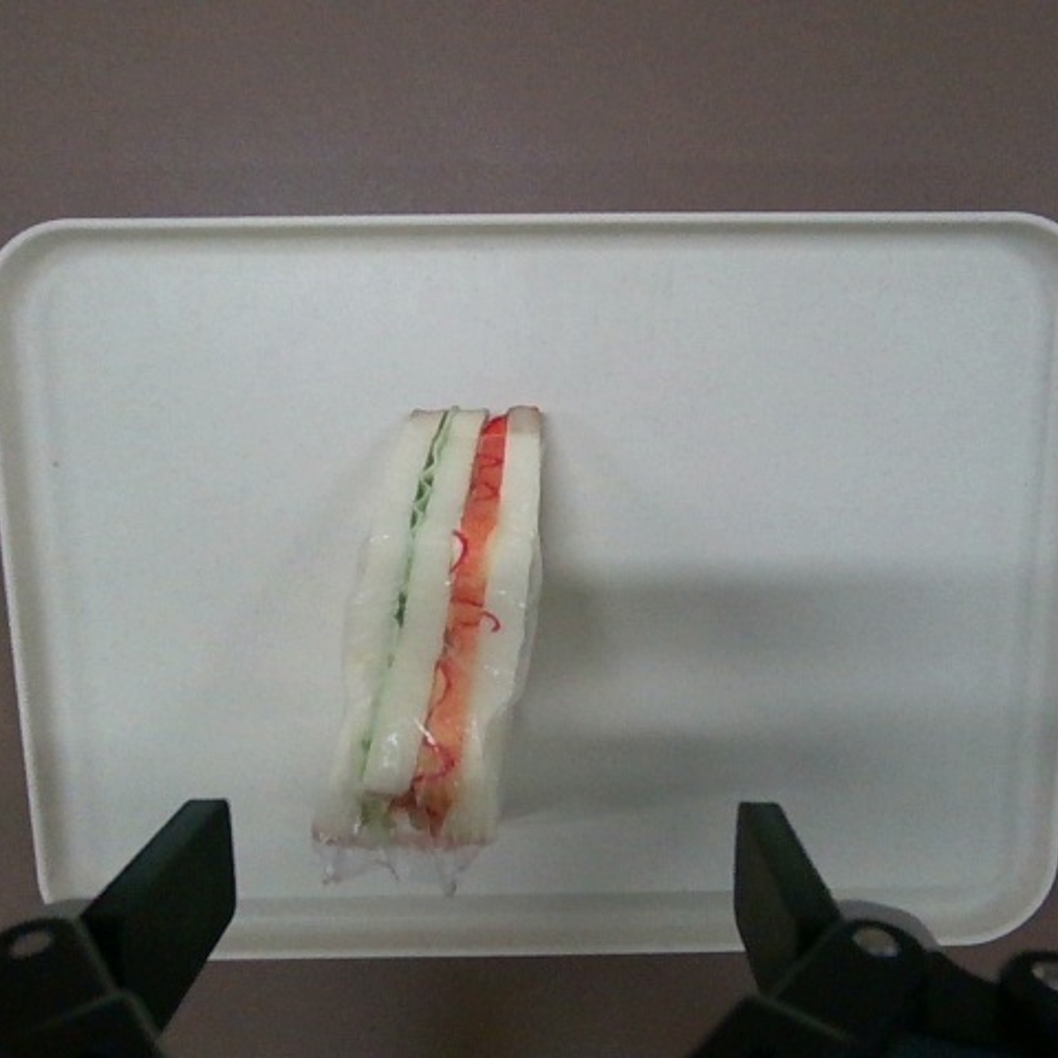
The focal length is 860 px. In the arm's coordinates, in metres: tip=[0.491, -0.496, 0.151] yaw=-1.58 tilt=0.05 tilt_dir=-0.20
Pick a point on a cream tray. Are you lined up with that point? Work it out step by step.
Cream tray: at (836, 444)
Spot straight below the gripper: (505, 710)
Gap right in the image ≈ 0.113 m
Gap up in the image ≈ 0.068 m
Image right, in the arm's axes = (cos(yaw), sin(yaw)) = (cos(-1.58), sin(-1.58)) = (-0.009, -1.000)
Image up, in the arm's axes = (-sin(yaw), cos(yaw)) = (1.000, -0.009)
Move = gap right × image right + gap up × image up = 0.113 × (-0.009, -1.000) + 0.068 × (1.000, -0.009) = (0.067, -0.114) m
Goal = tip + move = (0.491, -0.496) + (0.067, -0.114) = (0.558, -0.610) m
Distance to move = √(0.067² + (-0.114)²) = 0.132 m
Lined up (within 0.02 m)? 0.132 ≥ 0.02, so no
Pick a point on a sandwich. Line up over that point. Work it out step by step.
Sandwich: at (439, 642)
Spot straight below the gripper: (505, 710)
Gap right in the image ≈ -0.019 m
Gap up in the image ≈ 0.015 m
Image right, in the arm's axes = (cos(yaw), sin(yaw)) = (cos(-1.58), sin(-1.58)) = (-0.009, -1.000)
Image up, in the arm's axes = (-sin(yaw), cos(yaw)) = (1.000, -0.009)
Move = gap right × image right + gap up × image up = -0.019 × (-0.009, -1.000) + 0.015 × (1.000, -0.009) = (0.015, 0.019) m
Goal = tip + move = (0.491, -0.496) + (0.015, 0.019) = (0.506, -0.477) m
Distance to move = √(0.015² + 0.019²) = 0.024 m
Lined up before the move (within 0.02 m)? 0.024 ≥ 0.02, so no
